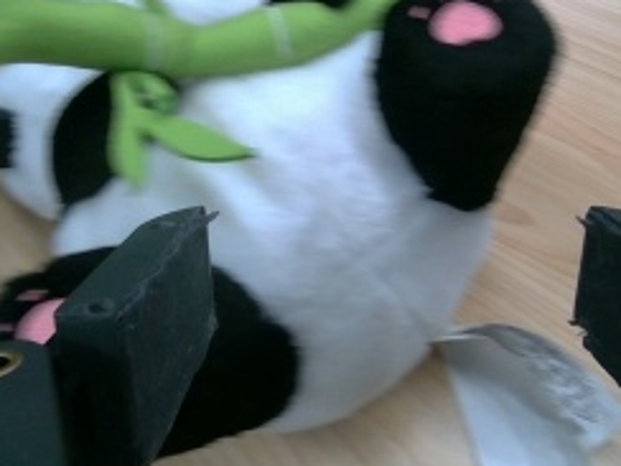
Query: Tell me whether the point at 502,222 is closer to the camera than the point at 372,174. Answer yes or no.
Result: no
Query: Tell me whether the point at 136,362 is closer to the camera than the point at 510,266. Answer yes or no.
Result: yes
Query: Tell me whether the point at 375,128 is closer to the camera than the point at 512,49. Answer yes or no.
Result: no
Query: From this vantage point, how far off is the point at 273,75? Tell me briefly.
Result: Maybe 6.1 inches.
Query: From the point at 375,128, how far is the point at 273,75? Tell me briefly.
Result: ~1.3 inches
